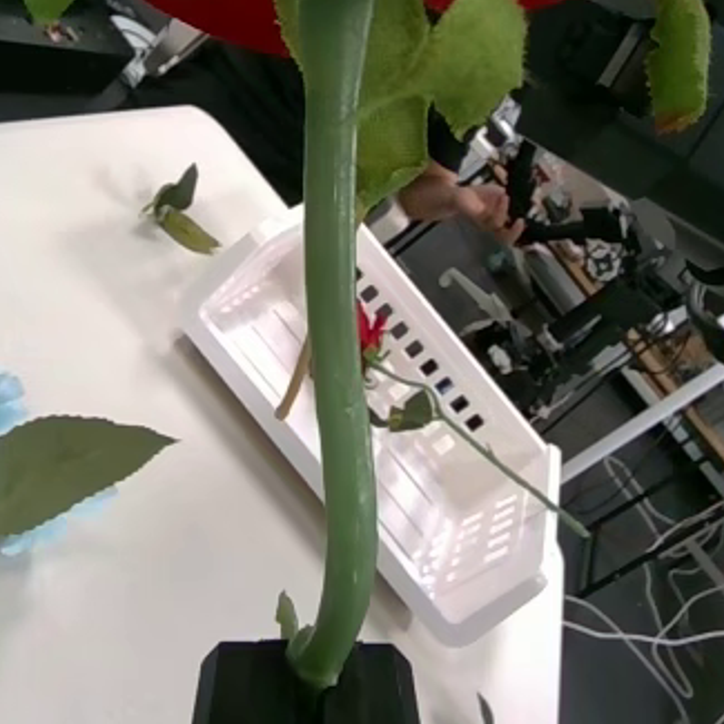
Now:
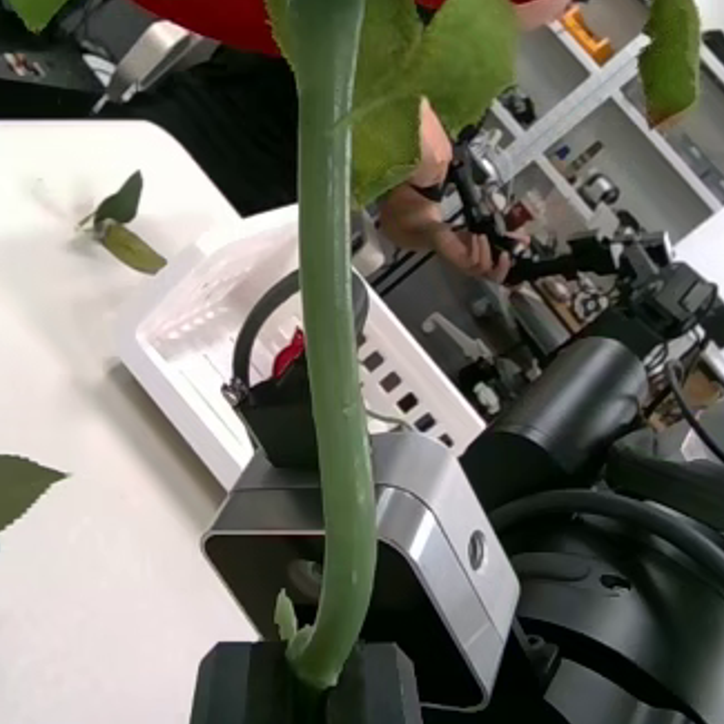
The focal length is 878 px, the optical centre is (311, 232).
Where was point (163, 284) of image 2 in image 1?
[221, 267]
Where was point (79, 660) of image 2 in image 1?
[167, 580]
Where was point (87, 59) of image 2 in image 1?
[116, 20]
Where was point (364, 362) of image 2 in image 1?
[391, 331]
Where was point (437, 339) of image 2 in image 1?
[455, 294]
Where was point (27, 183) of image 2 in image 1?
[97, 175]
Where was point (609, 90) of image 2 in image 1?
hidden
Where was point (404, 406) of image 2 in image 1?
[426, 370]
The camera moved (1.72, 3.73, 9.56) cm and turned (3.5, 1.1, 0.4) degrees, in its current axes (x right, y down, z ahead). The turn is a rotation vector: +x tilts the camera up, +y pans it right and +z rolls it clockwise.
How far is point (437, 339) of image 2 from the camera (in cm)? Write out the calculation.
Same point in image 1: (455, 294)
Lens distortion: small
With the camera's turn undone = (455, 294) rotated by (-3.5, -1.1, -0.4) degrees = (439, 347)
Parallax in y = 347 - 339 = 8 px, too small to triangulate
Estimated depth ≈ 354.9 cm
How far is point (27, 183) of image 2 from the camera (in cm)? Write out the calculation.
Same point in image 1: (97, 175)
Lens distortion: small
With the camera's turn undone = (97, 175) rotated by (-3.5, -1.1, -0.4) degrees = (79, 230)
Parallax in x = 79 - 27 = 52 px
Pixels from centre = 79 - 311 = -232 px
Depth = (focal length * move right - pixels from centre * move ahead) / parallax = (878 * 1.72 - (-232) * 9.56) / 52 = (1510.16 - (-2217.92)) / 52 = 3728.08 / 52 = 71.7 cm
